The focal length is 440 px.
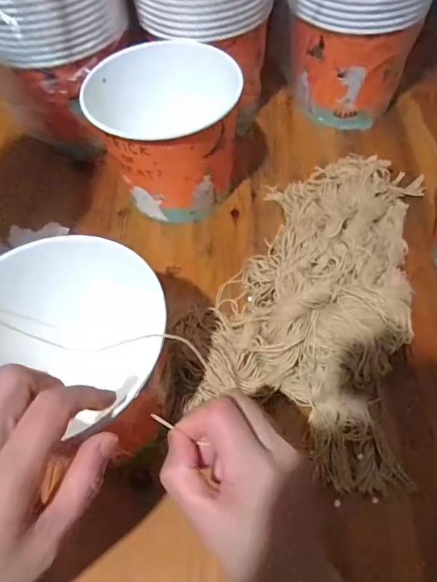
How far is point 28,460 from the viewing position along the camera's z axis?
0.207m

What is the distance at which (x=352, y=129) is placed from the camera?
0.592 meters

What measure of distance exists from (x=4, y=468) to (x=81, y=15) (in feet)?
1.496

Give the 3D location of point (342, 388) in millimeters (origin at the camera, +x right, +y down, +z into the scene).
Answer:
(108, 85, 377)

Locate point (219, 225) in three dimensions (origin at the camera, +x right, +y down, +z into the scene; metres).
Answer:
(0.002, -0.079, 0.525)

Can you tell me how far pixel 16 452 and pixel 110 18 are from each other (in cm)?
46.6

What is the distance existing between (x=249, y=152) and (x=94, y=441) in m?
0.457

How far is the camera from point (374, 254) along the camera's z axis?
41.9cm

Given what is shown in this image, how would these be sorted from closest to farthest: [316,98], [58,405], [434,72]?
[58,405]
[316,98]
[434,72]

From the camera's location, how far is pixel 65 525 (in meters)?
0.215

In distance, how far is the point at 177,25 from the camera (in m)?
0.501

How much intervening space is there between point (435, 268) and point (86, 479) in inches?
15.78

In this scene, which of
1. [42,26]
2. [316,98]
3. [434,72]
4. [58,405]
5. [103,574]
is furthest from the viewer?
[434,72]

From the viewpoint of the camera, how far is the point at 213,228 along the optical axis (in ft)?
1.717

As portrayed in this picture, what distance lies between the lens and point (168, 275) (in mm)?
488

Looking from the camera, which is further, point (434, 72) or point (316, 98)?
point (434, 72)

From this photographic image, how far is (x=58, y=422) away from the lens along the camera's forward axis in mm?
218

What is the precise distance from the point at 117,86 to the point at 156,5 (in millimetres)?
99

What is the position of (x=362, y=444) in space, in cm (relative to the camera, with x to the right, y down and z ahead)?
(12.0, 12.8, 36.0)

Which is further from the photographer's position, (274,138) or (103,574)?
(274,138)

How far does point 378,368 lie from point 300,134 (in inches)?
14.39

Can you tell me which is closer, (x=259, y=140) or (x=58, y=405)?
(x=58, y=405)

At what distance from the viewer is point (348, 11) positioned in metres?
0.477
